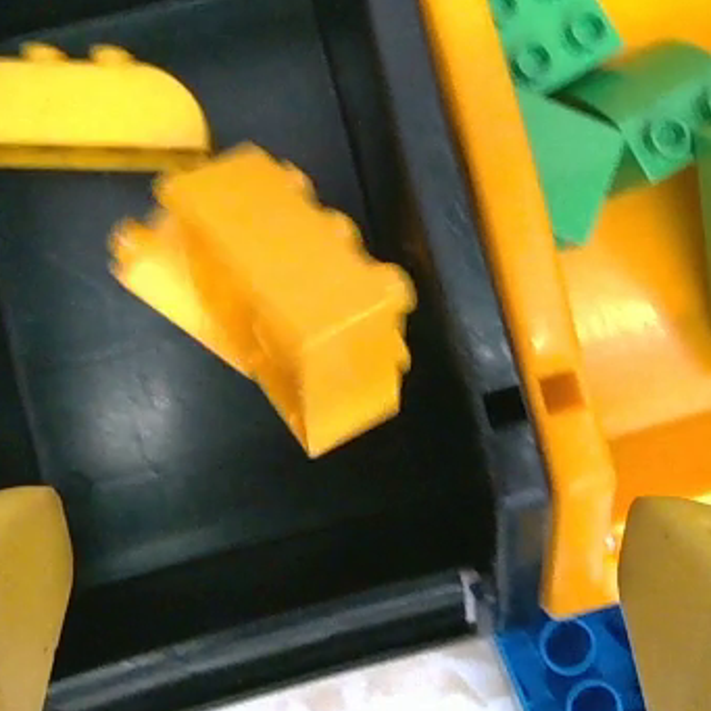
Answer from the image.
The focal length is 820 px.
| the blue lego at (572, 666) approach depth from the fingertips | 6 centimetres. |
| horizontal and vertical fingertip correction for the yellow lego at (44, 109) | Left by 7 centimetres, up by 2 centimetres. |
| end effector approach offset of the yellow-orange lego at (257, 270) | 7 centimetres. |
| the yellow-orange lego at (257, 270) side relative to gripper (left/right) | Left. |
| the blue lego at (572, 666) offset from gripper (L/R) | Right by 5 centimetres. |
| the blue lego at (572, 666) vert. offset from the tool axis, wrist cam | Down by 10 centimetres. |
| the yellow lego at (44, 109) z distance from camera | 18 centimetres. |
